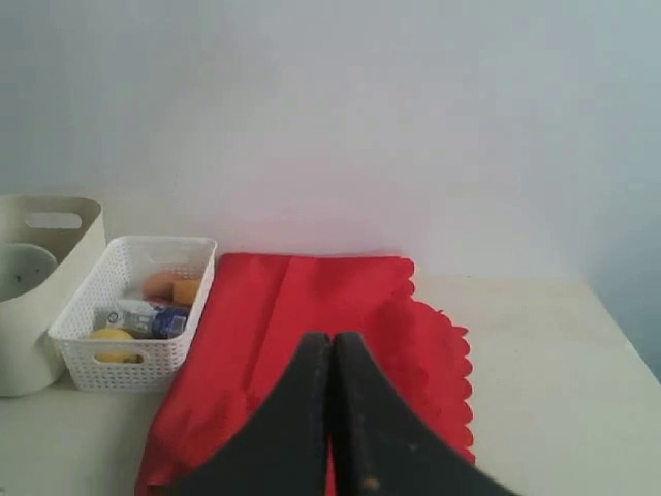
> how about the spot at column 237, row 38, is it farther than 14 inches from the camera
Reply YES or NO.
YES
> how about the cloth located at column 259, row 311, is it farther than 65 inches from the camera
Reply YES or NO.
NO
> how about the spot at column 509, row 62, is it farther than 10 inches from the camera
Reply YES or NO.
YES
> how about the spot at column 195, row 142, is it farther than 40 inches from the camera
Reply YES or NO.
NO
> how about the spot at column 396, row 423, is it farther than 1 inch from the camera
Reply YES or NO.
YES
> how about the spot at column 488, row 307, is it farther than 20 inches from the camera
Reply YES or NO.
YES
